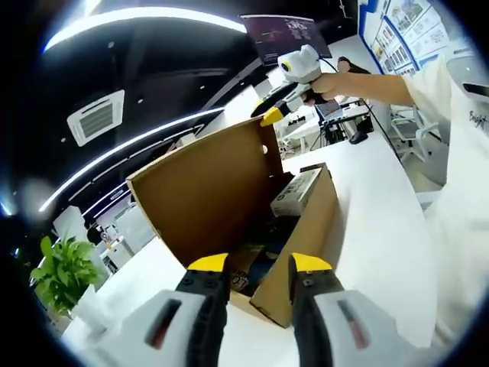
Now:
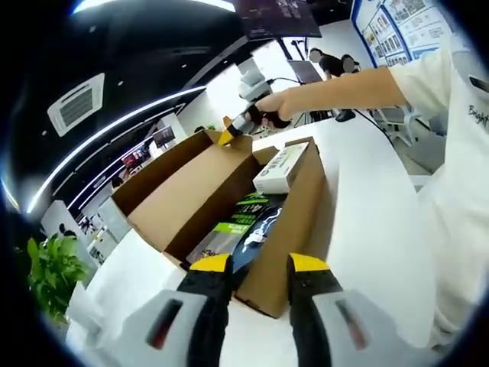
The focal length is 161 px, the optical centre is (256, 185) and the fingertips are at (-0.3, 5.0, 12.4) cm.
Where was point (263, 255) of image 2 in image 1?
[276, 268]
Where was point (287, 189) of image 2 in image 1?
[300, 212]
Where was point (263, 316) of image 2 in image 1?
[274, 324]
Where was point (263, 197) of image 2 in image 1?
[279, 220]
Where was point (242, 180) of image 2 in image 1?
[260, 202]
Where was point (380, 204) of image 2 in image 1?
[388, 223]
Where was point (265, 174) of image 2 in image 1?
[281, 199]
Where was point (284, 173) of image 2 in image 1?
[298, 198]
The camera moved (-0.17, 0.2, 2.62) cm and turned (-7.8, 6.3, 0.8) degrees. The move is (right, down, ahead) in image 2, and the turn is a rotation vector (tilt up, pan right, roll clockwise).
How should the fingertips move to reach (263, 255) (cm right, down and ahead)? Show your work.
Same point in image 1: (276, 268)
Lens distortion: too large to triangulate
Depth: about 12.7 cm
Right of the camera: about 0.6 cm
Down from the camera: about 5.9 cm
From the fingertips = (right, down, depth) - fingertips = (0.6, 5.9, 12.7) - (-0.3, 5.0, 12.4) = (0.9, 0.9, 0.3) cm
Between the fingers? yes
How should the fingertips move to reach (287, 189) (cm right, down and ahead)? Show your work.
Same point in image 1: (300, 212)
Lens distortion: small
Corrected for the turn = (300, 212) rotated by (7.8, -6.3, -0.8) degrees = (281, 189)
Disparity in x = 281 - 287 = -6 px, too small to triangulate
Depth: about 22.3 cm
Right of the camera = (x - centre x) * depth / focal length = (287 - 256) * 22.3 / 161 = 4.3 cm
Down from the camera = (y - centre y) * depth / focal length = (189 - 185) * 22.3 / 161 = 0.6 cm
From the fingertips = (right, down, depth) - fingertips = (4.3, 0.6, 22.3) - (-0.3, 5.0, 12.4) = (4.6, -4.4, 9.9) cm
Between the fingers? no
